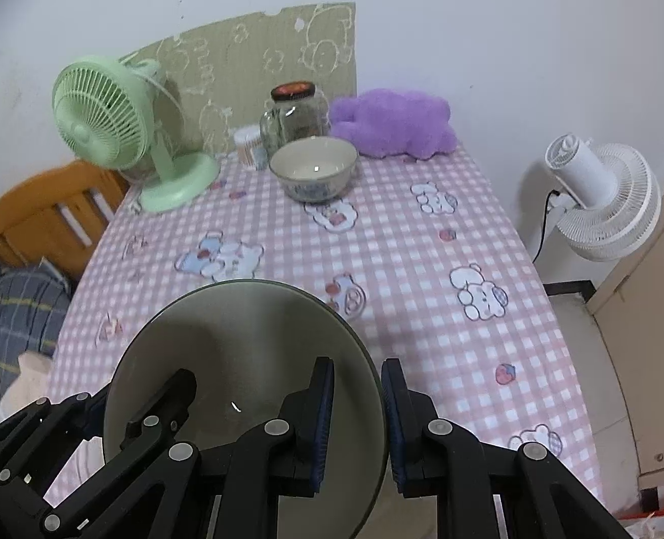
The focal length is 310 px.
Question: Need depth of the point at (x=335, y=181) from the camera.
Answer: Approx. 15.7 in.

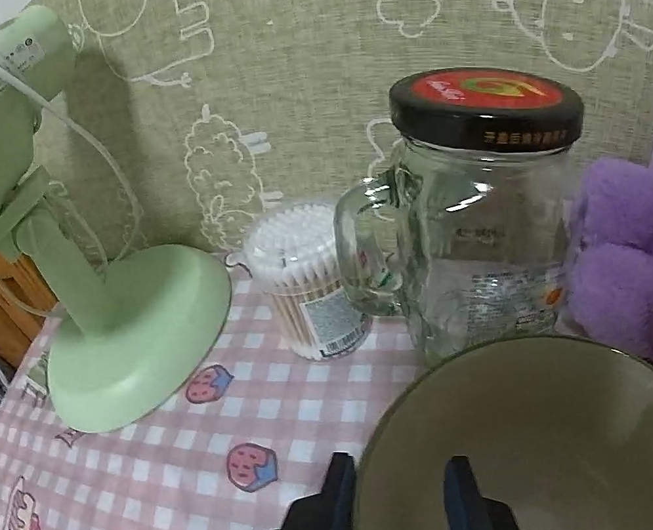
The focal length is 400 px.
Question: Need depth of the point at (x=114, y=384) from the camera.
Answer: Approx. 9.1 in.

